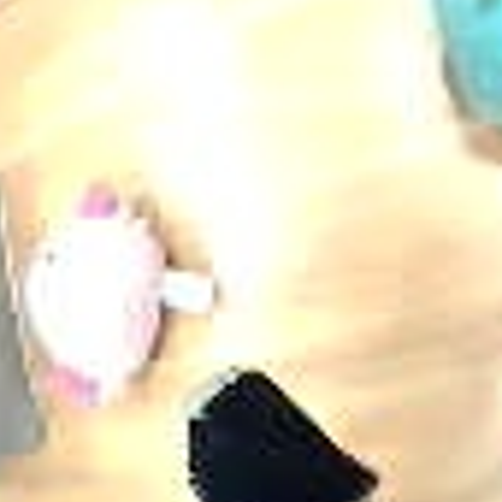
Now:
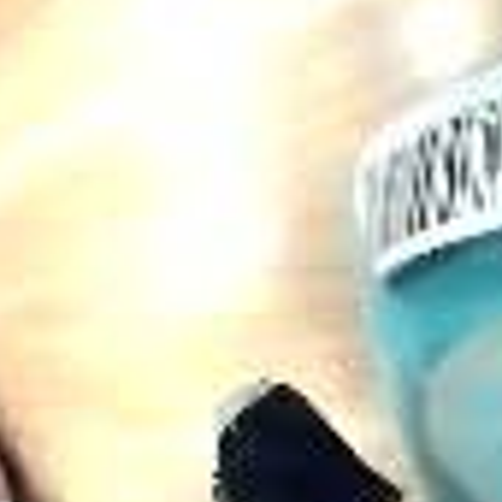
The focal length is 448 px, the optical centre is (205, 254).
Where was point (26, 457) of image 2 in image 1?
[180, 242]
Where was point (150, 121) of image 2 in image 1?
[298, 8]
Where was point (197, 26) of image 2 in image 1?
out of view
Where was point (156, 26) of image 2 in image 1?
out of view
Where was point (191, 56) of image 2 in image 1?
out of view
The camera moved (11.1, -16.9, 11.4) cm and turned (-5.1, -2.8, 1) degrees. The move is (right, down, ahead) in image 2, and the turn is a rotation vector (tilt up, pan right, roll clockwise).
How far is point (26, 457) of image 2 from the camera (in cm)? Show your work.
Same point in image 1: (180, 242)
Lens distortion: too large to triangulate
Depth by eye ~ 26.5 cm
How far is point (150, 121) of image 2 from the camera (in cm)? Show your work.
Same point in image 1: (298, 8)
Lens distortion: too large to triangulate
Depth by eye ~ 19.3 cm
